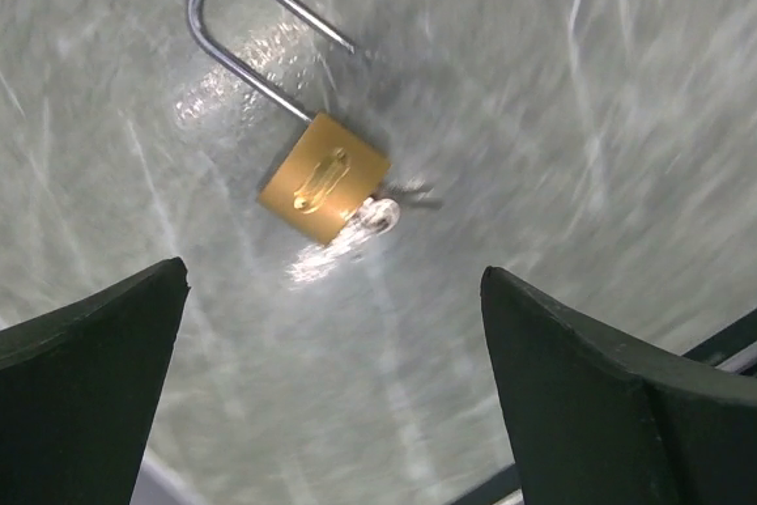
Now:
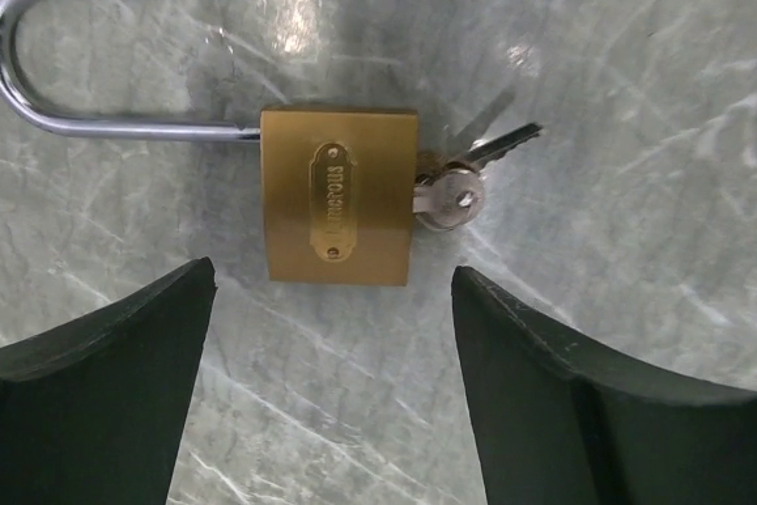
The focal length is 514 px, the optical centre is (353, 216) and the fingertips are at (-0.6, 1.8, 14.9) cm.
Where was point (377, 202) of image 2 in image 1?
[344, 194]
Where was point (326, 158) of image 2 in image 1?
[335, 157]
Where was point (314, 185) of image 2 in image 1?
[320, 165]
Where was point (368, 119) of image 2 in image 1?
[367, 151]
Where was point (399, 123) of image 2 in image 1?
[381, 162]
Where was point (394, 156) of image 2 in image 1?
[368, 177]
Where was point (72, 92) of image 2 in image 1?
[221, 31]
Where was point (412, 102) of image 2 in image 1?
[389, 156]
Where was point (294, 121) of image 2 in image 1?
[333, 127]
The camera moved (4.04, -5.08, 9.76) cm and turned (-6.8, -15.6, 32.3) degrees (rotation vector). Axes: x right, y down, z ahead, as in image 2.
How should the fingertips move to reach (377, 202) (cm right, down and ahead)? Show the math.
Same point in image 1: (344, 194)
Lens distortion: small
Corrected for the turn = (344, 194) rotated by (6.8, 15.6, -32.3) degrees = (452, 103)
Disparity in y = 103 - 202 = -99 px
Pixels from centre = 103 - 216 = -113 px
Depth = (focal length × move down - pixels from centre × move ahead) / disparity = (514 × (-5.08) - (-113) × 9.76) / (-99) = (-2611.12 - (-1102.88)) / (-99) = -1508.24 / (-99) = 15.2 cm
Right of the camera = (x - centre x) × depth / focal length = (377 - 353) × 15.2 / 514 = 0.7 cm
Down from the camera = (y - centre y) × depth / focal length = (202 - 216) × 15.2 / 514 = -0.4 cm
From the fingertips = (right, down, depth) - fingertips = (0.7, -0.4, 15.2) - (-0.6, 1.8, 14.9) = (1.3, -2.2, 0.3) cm
Between the fingers? no
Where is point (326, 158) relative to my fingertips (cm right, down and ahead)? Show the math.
Same point in image 1: (335, 157)
Lens distortion: small
Corrected for the turn = (335, 157) rotated by (6.8, 15.6, -32.3) degrees = (423, 75)
Disparity in x = 423 - 326 = 97 px
Pixels from centre = 423 - 353 = 70 px
Depth = (focal length × move right - pixels from centre × move ahead) / disparity = (514 × 4.04 - 70 × 9.76) / 97 = (2076.56 - 683.2) / 97 = 1393.36 / 97 = 14.4 cm
Right of the camera = (x - centre x) × depth / focal length = (326 - 353) × 14.4 / 514 = -0.8 cm
Down from the camera = (y - centre y) × depth / focal length = (158 - 216) × 14.4 / 514 = -1.6 cm
From the fingertips = (right, down, depth) - fingertips = (-0.8, -1.6, 14.4) - (-0.6, 1.8, 14.9) = (-0.2, -3.4, -0.5) cm
Between the fingers? no
